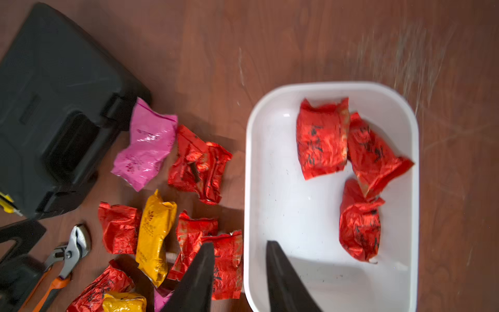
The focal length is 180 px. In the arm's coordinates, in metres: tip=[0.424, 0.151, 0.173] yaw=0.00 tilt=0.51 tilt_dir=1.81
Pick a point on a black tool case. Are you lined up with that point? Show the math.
Black tool case: pixel (70, 93)
Spot straight below the gripper: (257, 197)
Offset right in the picture: about -0.244 m
Offset up in the picture: about 0.126 m
Picture right, in the arm's axes = (cos(yaw), sin(yaw)) = (cos(0.00), sin(0.00)) = (1.000, 0.000)
Picture up, in the arm's axes = (-sin(yaw), cos(yaw)) = (0.000, 1.000)
Move = offset right * picture right + offset up * picture up = -0.244 * (1.000, 0.000) + 0.126 * (0.000, 1.000) = (-0.244, 0.126) m
Target = tip + move = (0.424, 0.151) + (-0.244, 0.126) = (0.180, 0.277) m
Length of the move = sqrt((-0.244)^2 + 0.126^2) = 0.275 m
Lined up (within 0.02 m)? 0.275 >= 0.02, so no
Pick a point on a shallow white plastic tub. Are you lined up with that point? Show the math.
Shallow white plastic tub: pixel (291, 207)
Spot straight below the gripper: (257, 197)
Offset right in the picture: about 0.048 m
Offset up in the picture: about -0.014 m
Picture right, in the arm's axes = (cos(yaw), sin(yaw)) = (cos(0.00), sin(0.00)) = (1.000, 0.000)
Picture up, in the arm's axes = (-sin(yaw), cos(yaw)) = (0.000, 1.000)
Move = offset right * picture right + offset up * picture up = 0.048 * (1.000, 0.000) + (-0.014) * (0.000, 1.000) = (0.048, -0.014) m
Target = tip + move = (0.424, 0.151) + (0.048, -0.014) = (0.472, 0.137) m
Length of the move = sqrt(0.048^2 + (-0.014)^2) = 0.050 m
Lined up (within 0.02 m)? 0.050 >= 0.02, so no
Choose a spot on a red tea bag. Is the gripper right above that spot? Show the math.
Red tea bag: pixel (359, 215)
Spot straight below the gripper: (257, 197)
Offset right in the picture: about 0.123 m
Offset up in the picture: about -0.013 m
Picture right, in the arm's axes = (cos(yaw), sin(yaw)) = (cos(0.00), sin(0.00)) = (1.000, 0.000)
Picture up, in the arm's axes = (-sin(yaw), cos(yaw)) = (0.000, 1.000)
Move = offset right * picture right + offset up * picture up = 0.123 * (1.000, 0.000) + (-0.013) * (0.000, 1.000) = (0.123, -0.013) m
Target = tip + move = (0.424, 0.151) + (0.123, -0.013) = (0.547, 0.138) m
Length of the move = sqrt(0.123^2 + (-0.013)^2) = 0.124 m
Lined up (within 0.02 m)? 0.124 >= 0.02, so no
